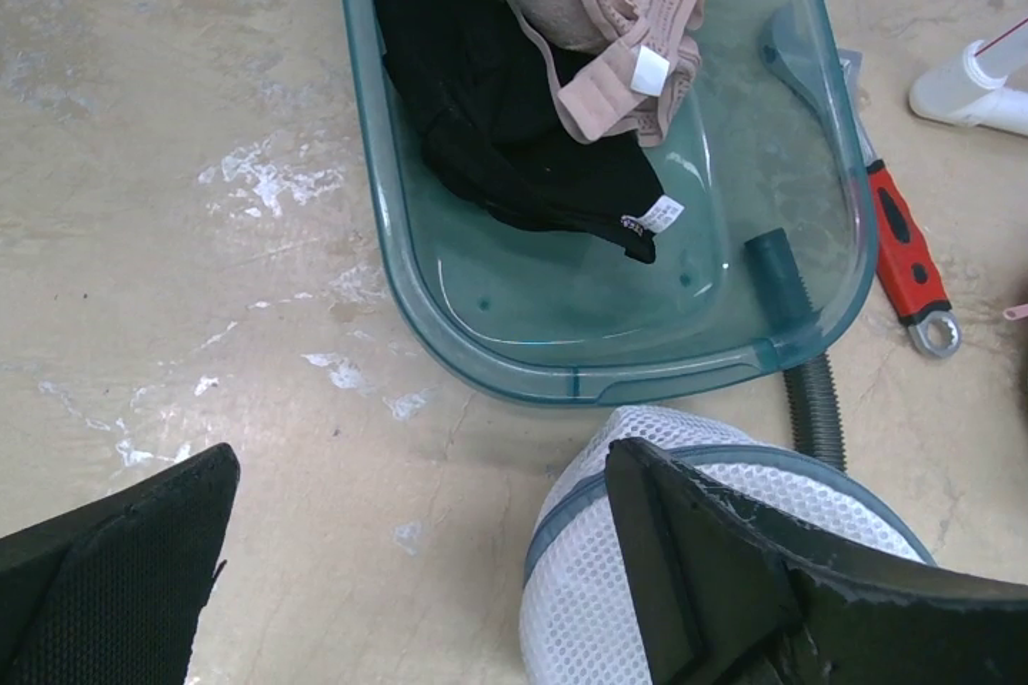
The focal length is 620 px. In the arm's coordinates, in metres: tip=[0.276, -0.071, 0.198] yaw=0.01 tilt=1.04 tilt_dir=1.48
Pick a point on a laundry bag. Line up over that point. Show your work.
Laundry bag: at (581, 645)
Spot straight below the gripper: (389, 463)
Offset right in the image ≈ 0.072 m
Offset up in the image ≈ -0.073 m
Image right, in the arm's axes = (cos(yaw), sin(yaw)) = (cos(0.01), sin(0.01)) = (1.000, 0.010)
Image up, in the arm's axes = (-sin(yaw), cos(yaw)) = (-0.010, 1.000)
Move = offset right × image right + offset up × image up = 0.072 × (1.000, 0.010) + (-0.073) × (-0.010, 1.000) = (0.073, -0.072) m
Goal = tip + move = (0.276, -0.071) + (0.073, -0.072) = (0.349, -0.143) m
Distance to move = √(0.073² + (-0.072)²) = 0.103 m
Lined up before moving (within 0.02 m)? 0.103 ≥ 0.02, so no
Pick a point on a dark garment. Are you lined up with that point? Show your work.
Dark garment: at (553, 184)
Spot straight below the gripper: (389, 463)
Offset right in the image ≈ 0.076 m
Offset up in the image ≈ 0.140 m
Image right, in the arm's axes = (cos(yaw), sin(yaw)) = (cos(0.01), sin(0.01)) = (1.000, 0.010)
Image up, in the arm's axes = (-sin(yaw), cos(yaw)) = (-0.010, 1.000)
Move = offset right × image right + offset up × image up = 0.076 × (1.000, 0.010) + 0.140 × (-0.010, 1.000) = (0.075, 0.141) m
Goal = tip + move = (0.276, -0.071) + (0.075, 0.141) = (0.351, 0.070) m
Distance to move = √(0.075² + 0.141²) = 0.160 m
Lined up (within 0.02 m)? 0.160 ≥ 0.02, so no
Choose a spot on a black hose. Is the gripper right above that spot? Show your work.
Black hose: at (784, 298)
Spot straight below the gripper: (389, 463)
Offset right in the image ≈ 0.229 m
Offset up in the image ≈ 0.096 m
Image right, in the arm's axes = (cos(yaw), sin(yaw)) = (cos(0.01), sin(0.01)) = (1.000, 0.010)
Image up, in the arm's axes = (-sin(yaw), cos(yaw)) = (-0.010, 1.000)
Move = offset right × image right + offset up × image up = 0.229 × (1.000, 0.010) + 0.096 × (-0.010, 1.000) = (0.228, 0.098) m
Goal = tip + move = (0.276, -0.071) + (0.228, 0.098) = (0.504, 0.027) m
Distance to move = √(0.228² + 0.098²) = 0.248 m
Lined up (within 0.02 m)? 0.248 ≥ 0.02, so no
